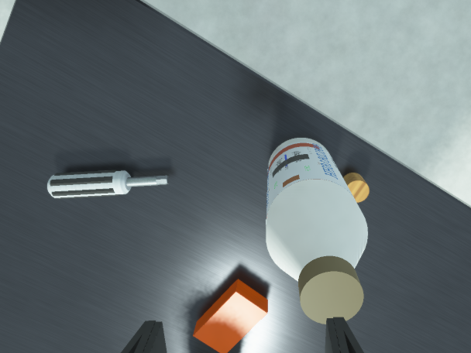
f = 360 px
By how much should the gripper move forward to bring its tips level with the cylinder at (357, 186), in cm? approximately 21.6 centimetres
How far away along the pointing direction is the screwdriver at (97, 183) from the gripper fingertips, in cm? approximately 21.5 centimetres
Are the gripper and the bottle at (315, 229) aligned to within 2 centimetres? no
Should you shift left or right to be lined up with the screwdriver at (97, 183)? left
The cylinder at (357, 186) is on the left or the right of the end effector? right
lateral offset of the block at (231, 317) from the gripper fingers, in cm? 3.6 centimetres left
